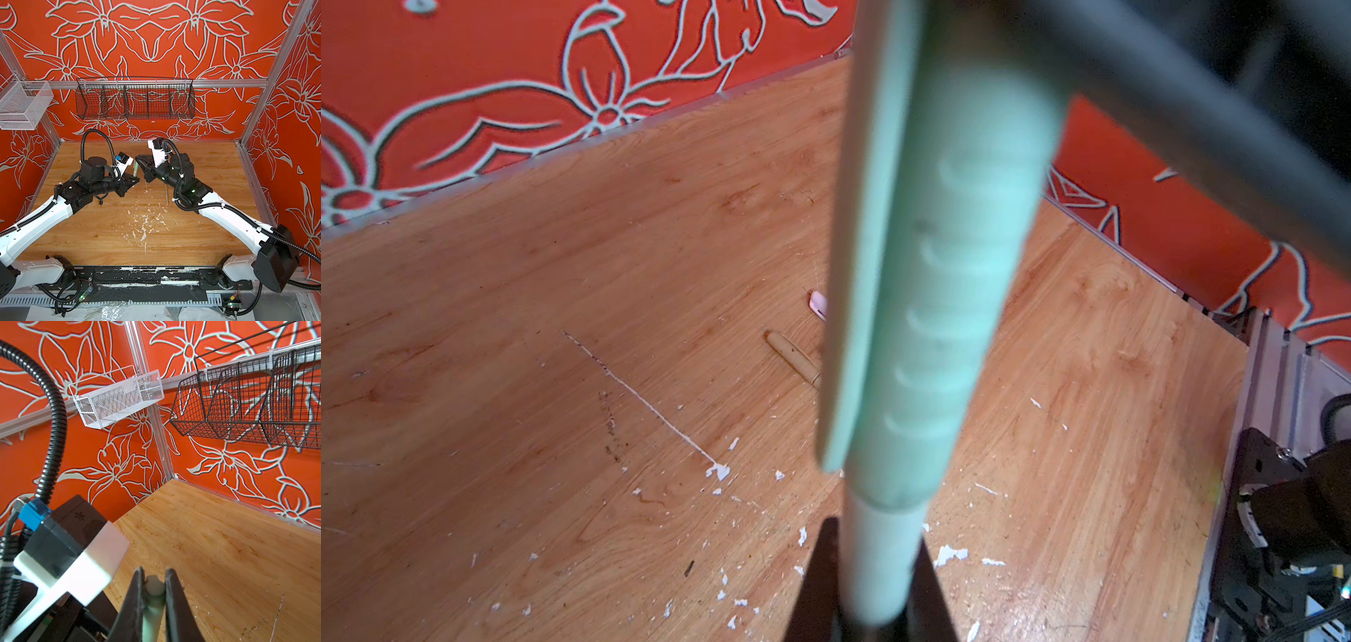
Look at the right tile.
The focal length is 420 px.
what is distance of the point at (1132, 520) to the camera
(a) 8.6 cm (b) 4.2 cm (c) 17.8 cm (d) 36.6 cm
d
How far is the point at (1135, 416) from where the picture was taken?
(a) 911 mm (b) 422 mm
b
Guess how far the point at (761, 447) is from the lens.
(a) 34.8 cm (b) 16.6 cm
a
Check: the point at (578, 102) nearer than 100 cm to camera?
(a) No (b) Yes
b
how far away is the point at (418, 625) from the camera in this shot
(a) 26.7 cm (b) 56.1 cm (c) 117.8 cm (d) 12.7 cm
a
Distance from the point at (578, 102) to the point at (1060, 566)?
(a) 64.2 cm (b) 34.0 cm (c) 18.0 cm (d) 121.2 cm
a
